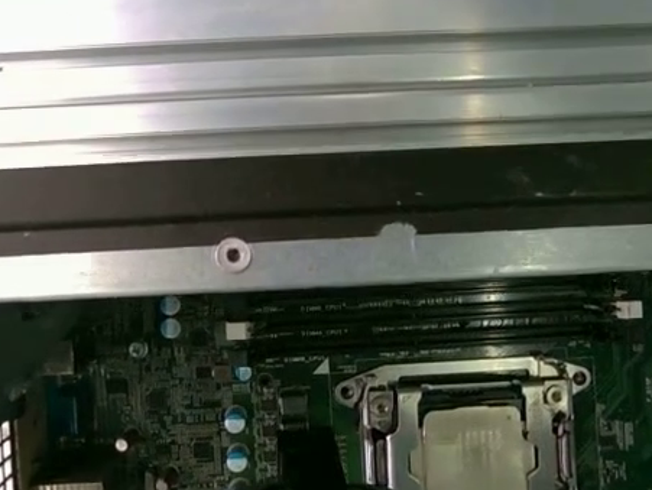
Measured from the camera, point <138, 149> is 24.9 cm away.
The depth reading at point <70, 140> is 24.6 cm.
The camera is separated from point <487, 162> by 8.1 cm.
